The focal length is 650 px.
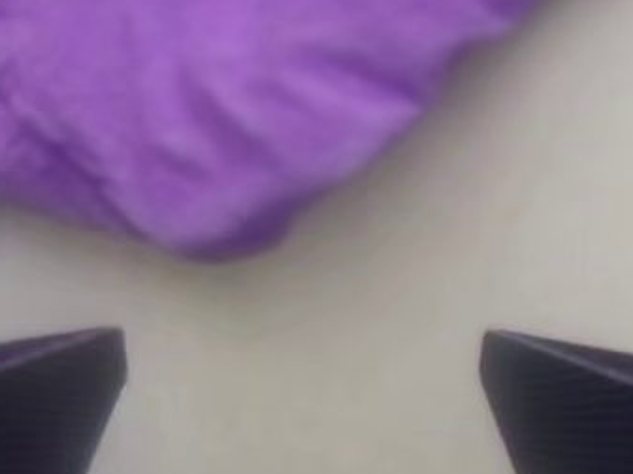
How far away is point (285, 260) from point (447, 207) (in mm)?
56

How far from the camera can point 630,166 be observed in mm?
154

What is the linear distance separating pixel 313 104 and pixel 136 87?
0.061 meters

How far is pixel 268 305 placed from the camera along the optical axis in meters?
0.213

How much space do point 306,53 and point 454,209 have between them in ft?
0.195

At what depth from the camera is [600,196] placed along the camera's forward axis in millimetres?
160

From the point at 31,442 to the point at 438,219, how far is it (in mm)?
129

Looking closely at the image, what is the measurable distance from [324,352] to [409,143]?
0.074 metres

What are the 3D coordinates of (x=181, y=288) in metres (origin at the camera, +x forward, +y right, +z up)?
(0.227, -0.048, -0.019)

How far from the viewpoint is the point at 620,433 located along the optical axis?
71 mm

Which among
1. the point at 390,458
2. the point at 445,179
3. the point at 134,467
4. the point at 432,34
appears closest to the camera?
the point at 432,34

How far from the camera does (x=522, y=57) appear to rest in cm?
15.9

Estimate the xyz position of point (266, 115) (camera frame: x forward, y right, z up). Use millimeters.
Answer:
(166, -13, 32)

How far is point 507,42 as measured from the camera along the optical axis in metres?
0.159

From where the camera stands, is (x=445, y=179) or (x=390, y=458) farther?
(x=390, y=458)

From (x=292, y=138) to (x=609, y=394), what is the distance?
4.34 inches

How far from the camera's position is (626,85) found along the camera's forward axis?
0.149 metres

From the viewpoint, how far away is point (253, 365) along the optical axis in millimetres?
222

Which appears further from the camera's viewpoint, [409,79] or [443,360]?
[443,360]

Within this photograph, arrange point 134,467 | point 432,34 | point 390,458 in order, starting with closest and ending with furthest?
point 432,34 → point 390,458 → point 134,467

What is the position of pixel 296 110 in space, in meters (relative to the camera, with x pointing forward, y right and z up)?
(0.164, -0.005, 0.033)

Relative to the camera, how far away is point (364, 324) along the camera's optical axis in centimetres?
20.0

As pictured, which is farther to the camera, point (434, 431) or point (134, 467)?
point (134, 467)
